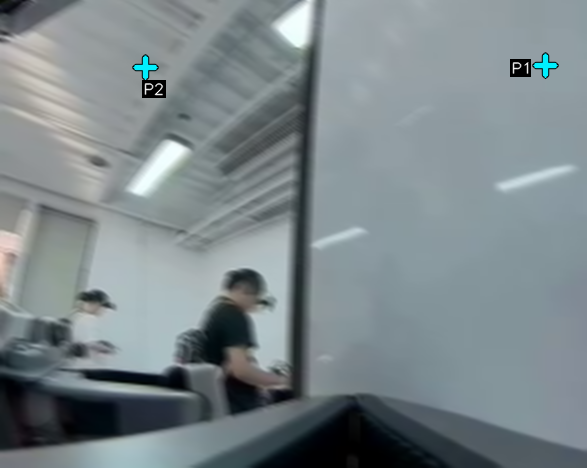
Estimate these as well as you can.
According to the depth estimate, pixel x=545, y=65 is 15 centimetres from the camera.
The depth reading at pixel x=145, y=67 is 198 centimetres.
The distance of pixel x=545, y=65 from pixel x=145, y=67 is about 245 centimetres.
